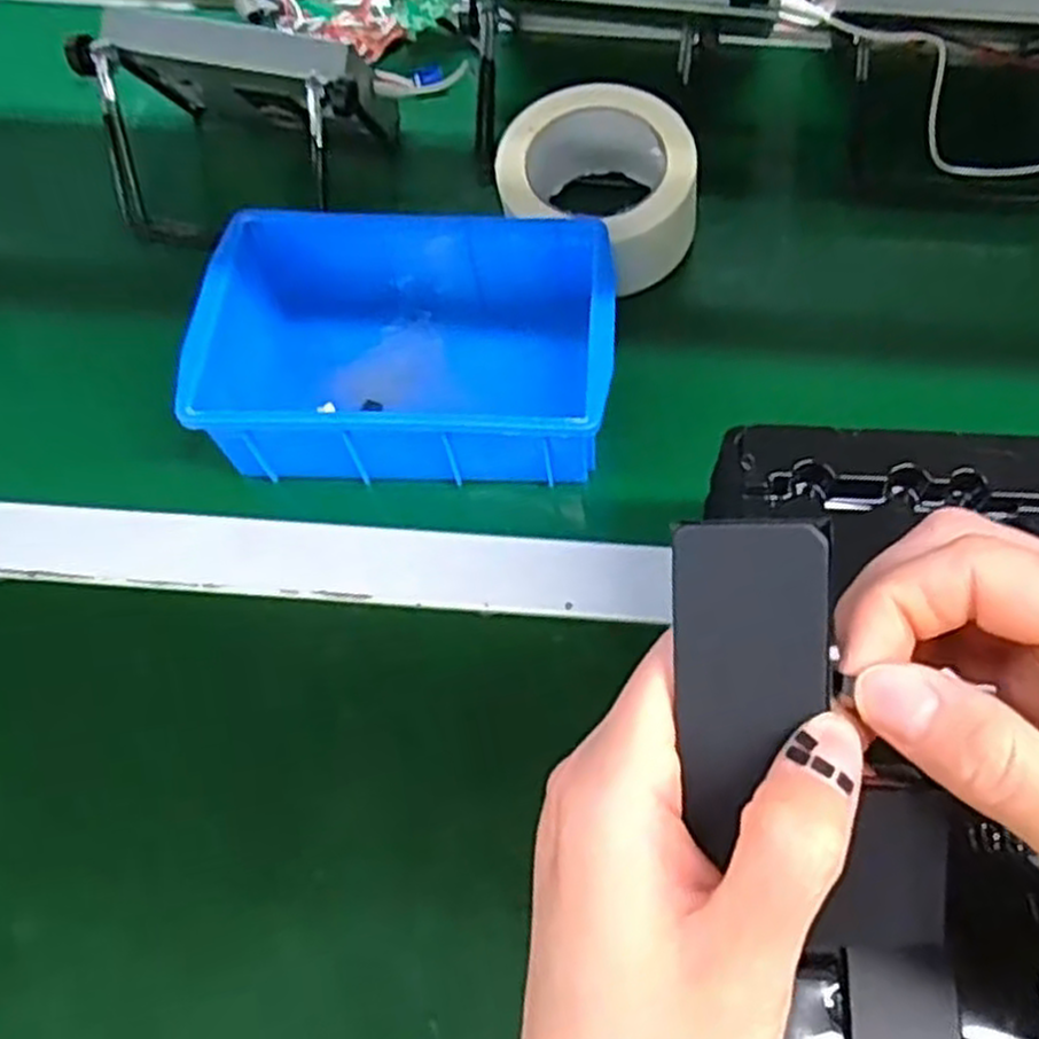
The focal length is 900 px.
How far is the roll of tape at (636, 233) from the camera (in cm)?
53.0
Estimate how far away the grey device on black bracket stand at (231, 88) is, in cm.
54.5
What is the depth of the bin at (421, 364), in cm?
47.8
